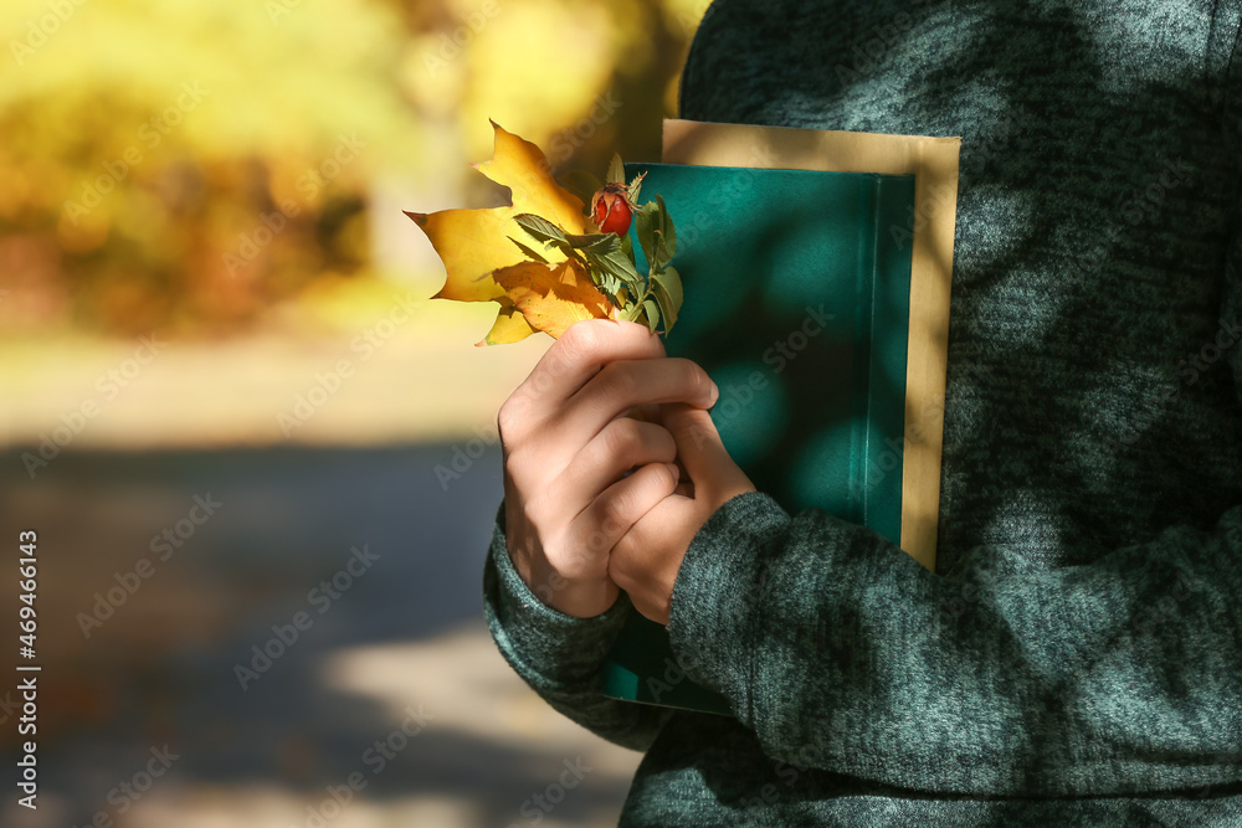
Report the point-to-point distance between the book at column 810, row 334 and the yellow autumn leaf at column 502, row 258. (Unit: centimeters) 11
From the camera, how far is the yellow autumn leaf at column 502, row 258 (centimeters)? 56
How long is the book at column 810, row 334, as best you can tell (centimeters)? 20
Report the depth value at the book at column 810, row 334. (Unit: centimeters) 59
